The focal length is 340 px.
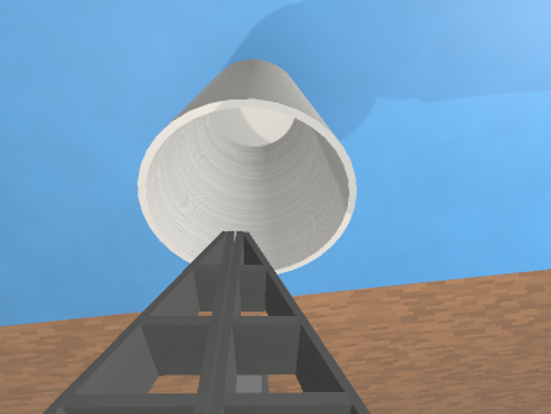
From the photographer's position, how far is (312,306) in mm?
1346

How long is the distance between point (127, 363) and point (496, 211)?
1.001ft

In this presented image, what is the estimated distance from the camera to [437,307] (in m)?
1.38

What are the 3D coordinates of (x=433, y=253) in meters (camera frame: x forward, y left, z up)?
(0.316, -0.144, -0.042)

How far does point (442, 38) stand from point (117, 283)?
1.071 feet

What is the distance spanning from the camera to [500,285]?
131.1 centimetres

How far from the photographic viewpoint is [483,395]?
1.83 m

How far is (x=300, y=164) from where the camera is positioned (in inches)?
7.94

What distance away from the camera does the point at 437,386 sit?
176.0cm

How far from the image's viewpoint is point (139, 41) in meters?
0.20

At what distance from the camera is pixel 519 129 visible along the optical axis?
24.3cm

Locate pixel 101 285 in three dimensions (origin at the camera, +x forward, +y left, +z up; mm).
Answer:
(327, 162, -73)

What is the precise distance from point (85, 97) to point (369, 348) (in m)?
1.57

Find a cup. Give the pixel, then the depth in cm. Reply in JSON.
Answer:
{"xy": [249, 170], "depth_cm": 22.0}
